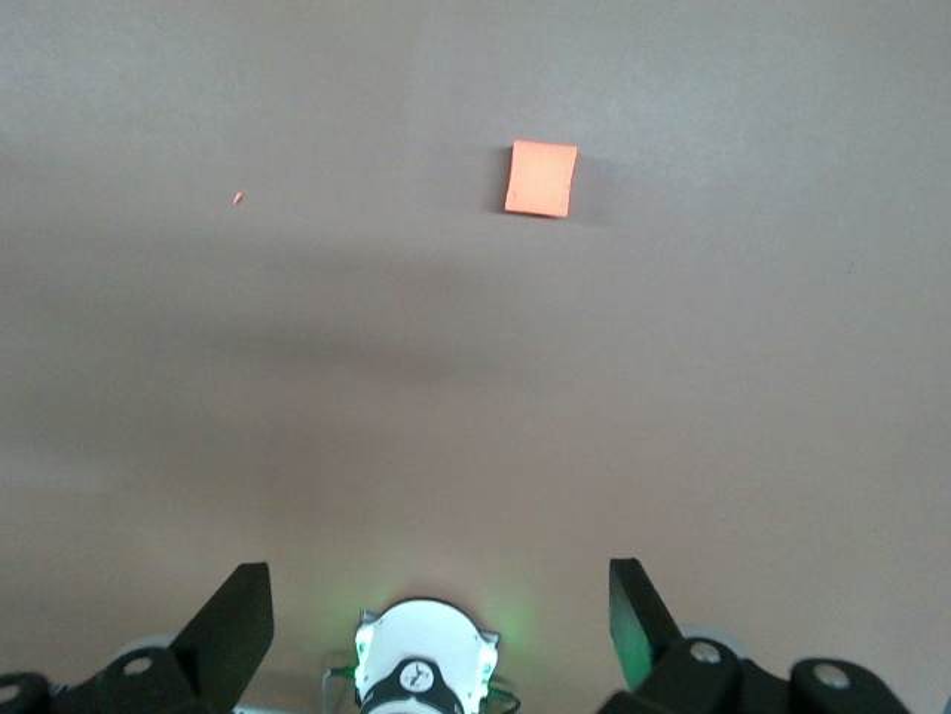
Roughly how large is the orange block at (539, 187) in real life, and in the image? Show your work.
Physical size ≈ 6.7 cm
Endpoints: (536, 213), (546, 143)
Apparent size = sqrt((546 - 536)^2 + (213 - 143)^2) = 71 px
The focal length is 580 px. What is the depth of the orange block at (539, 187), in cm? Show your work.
Depth = focal length * physical size / apparent size = 580 * 6.7 / 71 = 54.7 cm
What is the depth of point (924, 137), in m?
0.553
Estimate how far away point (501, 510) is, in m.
0.712
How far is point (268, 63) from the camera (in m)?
0.579
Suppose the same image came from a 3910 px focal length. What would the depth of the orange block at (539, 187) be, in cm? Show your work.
Depth = focal length * physical size / apparent size = 3910 * 6.7 / 71 = 369.0 cm
